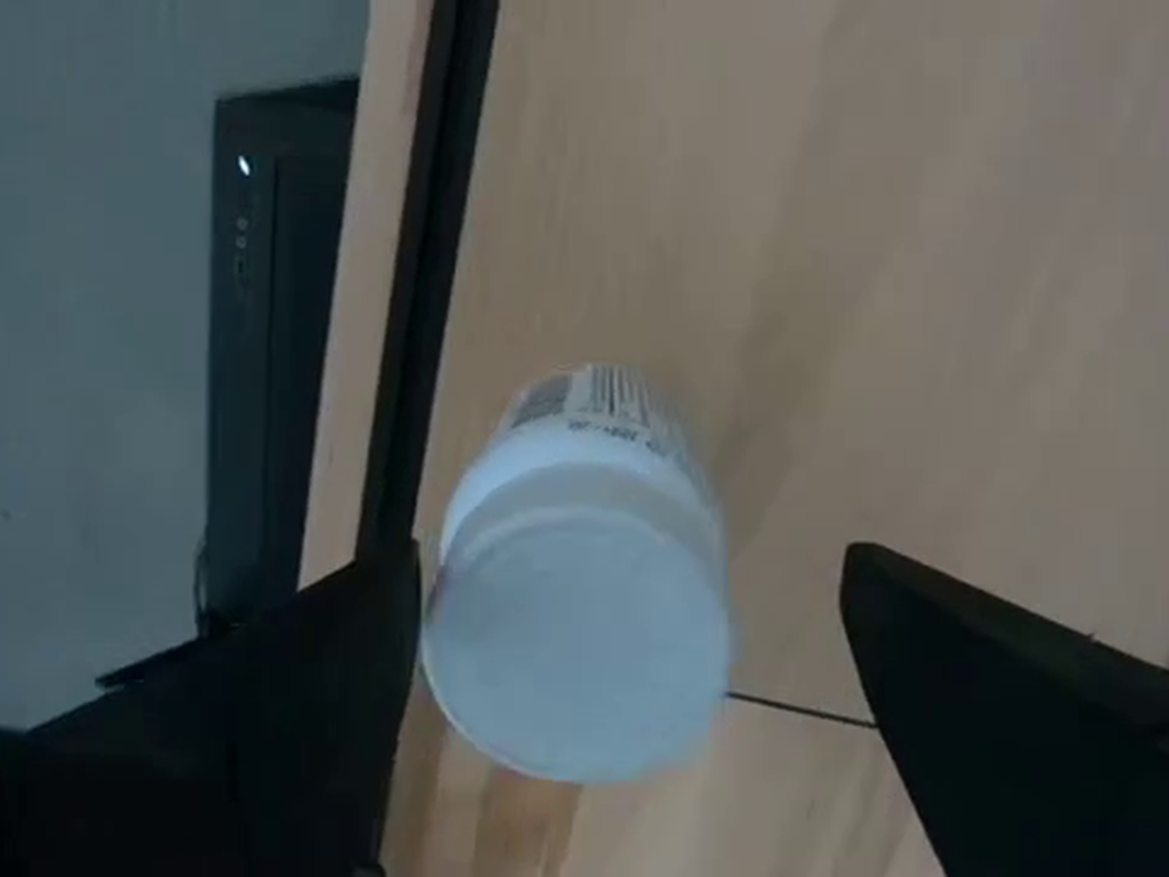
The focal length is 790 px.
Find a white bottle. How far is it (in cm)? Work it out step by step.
Location: (578, 578)
Edge pixels: (437, 574), (726, 574)
Size in pixels = 726 - 437 = 289 px
Real size ≈ 4.0 cm
Distance from the camera = focal length · real size / size in pixels = 790 · 4.0 / 289 = 10.9 cm
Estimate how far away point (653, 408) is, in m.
0.152
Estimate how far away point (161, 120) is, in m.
1.032
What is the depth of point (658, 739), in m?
0.109
